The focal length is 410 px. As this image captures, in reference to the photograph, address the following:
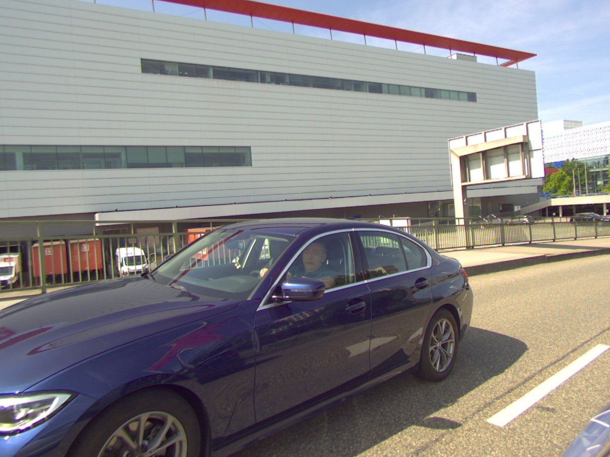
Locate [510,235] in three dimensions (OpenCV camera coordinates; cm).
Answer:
(888, 28, 1867)

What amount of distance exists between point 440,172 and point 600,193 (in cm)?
3021

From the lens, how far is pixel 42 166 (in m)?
38.6

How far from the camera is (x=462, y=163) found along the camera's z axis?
17.1m

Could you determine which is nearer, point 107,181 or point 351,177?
point 107,181

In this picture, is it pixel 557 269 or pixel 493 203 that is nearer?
pixel 557 269

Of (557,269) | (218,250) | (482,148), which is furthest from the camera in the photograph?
(482,148)

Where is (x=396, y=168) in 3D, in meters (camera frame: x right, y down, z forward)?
(13.56, -8.73, 62.89)

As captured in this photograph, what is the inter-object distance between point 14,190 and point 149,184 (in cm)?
1264

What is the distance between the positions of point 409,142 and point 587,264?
53.9 m

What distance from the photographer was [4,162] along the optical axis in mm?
37075

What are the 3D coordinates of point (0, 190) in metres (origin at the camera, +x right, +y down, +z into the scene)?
(-28.91, -3.47, 36.87)

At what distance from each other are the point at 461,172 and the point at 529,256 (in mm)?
5197

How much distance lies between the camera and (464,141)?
17.5m

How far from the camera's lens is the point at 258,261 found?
4.24m

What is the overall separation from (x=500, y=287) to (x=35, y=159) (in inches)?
1698

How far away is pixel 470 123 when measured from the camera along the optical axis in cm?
7166

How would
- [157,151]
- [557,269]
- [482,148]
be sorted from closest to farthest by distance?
1. [557,269]
2. [482,148]
3. [157,151]

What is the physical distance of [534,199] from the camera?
269 ft

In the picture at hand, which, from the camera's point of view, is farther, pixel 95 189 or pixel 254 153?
pixel 254 153

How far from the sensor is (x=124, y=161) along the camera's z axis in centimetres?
4285

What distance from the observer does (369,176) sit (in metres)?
60.2

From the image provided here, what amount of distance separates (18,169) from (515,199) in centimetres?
7786
